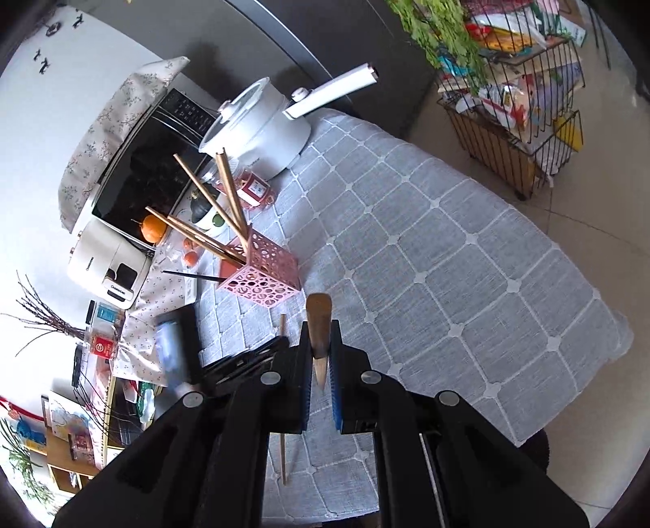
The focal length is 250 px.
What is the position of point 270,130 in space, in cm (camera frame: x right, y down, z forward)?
(-10.2, -28.0, 44.7)

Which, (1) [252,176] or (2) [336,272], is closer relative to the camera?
(2) [336,272]

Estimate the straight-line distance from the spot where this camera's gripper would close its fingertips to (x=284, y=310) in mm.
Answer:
247

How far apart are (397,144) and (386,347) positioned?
0.310m

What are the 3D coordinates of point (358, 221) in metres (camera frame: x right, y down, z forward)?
(0.053, -0.067, 0.347)

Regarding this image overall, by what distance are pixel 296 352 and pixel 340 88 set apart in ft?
1.531

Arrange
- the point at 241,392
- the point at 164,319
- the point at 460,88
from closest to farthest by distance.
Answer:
the point at 241,392, the point at 164,319, the point at 460,88

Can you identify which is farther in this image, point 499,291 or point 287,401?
point 499,291

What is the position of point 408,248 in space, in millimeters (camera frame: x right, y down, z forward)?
(103, -23, 280)

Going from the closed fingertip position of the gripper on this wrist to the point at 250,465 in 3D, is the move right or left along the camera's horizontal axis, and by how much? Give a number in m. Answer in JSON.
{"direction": "left", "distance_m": 0.017}

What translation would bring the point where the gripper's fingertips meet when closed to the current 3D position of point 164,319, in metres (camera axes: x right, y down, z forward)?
(-0.123, 0.003, 0.037)

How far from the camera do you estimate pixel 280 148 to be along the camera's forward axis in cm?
48.3

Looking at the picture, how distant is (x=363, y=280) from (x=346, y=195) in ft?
0.512

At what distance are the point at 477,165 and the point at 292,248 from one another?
0.577 meters

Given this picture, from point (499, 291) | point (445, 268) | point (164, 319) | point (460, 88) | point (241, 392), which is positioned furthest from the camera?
point (460, 88)

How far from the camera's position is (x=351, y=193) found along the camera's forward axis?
0.380 metres

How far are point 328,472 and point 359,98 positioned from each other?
0.796 metres

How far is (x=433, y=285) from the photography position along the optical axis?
0.241m

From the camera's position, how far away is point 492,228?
0.719 feet

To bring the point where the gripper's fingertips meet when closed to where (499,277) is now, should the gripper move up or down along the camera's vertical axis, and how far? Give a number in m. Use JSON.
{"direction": "up", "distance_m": 0.028}

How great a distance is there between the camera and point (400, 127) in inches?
28.57

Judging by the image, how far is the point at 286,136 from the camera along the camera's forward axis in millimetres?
474

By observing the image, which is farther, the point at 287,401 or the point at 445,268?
the point at 445,268

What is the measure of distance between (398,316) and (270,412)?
8.44 inches

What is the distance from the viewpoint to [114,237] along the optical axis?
61.6 cm

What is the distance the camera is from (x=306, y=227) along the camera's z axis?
41.5cm

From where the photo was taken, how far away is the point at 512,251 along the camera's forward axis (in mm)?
196
